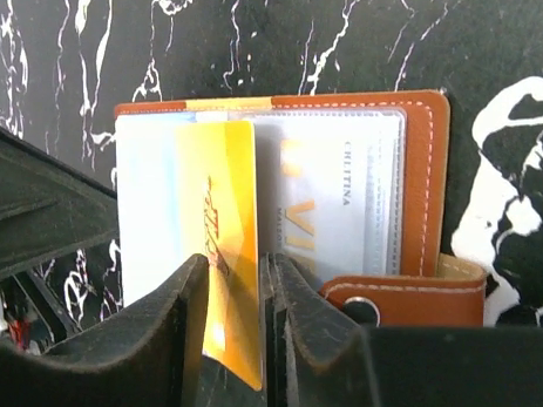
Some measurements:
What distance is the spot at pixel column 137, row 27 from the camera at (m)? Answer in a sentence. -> The range from the camera to the spot at pixel column 137, row 27 is 0.203 meters.
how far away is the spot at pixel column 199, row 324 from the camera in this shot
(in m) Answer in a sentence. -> Relative to the camera, the spot at pixel column 199, row 324 sits at a depth of 0.133 meters.
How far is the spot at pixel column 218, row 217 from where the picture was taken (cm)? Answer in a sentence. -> Seen from the camera, the spot at pixel column 218, row 217 lies at a depth of 15.3 centimeters.
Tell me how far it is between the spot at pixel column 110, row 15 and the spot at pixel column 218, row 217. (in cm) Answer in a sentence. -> The vector from the spot at pixel column 110, row 15 to the spot at pixel column 218, row 217 has a length of 12.8 centimeters.
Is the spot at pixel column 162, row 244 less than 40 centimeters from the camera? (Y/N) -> Y
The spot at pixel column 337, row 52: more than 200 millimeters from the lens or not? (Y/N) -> N
